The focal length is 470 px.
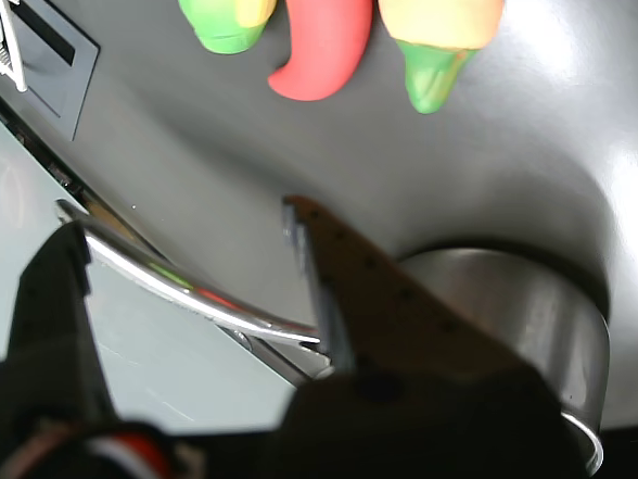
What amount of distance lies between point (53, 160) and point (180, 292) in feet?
1.03

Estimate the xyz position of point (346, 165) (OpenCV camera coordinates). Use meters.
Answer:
(0.017, -0.046, 0.287)

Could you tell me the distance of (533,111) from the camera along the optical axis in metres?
0.20

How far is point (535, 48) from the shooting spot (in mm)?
177

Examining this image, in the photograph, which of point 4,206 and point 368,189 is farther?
point 4,206

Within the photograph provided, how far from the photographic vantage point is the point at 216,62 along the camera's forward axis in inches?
10.62

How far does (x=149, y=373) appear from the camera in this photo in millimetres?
473

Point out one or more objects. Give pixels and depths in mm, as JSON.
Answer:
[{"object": "chilli", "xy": [323, 38], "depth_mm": 191}]

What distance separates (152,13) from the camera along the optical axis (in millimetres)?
260

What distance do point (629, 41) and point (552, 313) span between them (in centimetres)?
15.3

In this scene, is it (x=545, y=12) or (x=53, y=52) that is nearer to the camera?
(x=545, y=12)

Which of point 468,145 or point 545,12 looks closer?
point 545,12

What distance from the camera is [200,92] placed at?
29.6cm

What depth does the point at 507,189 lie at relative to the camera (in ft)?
0.80

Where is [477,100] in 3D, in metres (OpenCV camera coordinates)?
(0.079, -0.069, 0.213)

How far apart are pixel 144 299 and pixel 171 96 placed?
264 millimetres

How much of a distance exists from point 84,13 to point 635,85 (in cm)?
35.9

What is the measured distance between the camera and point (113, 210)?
487 mm
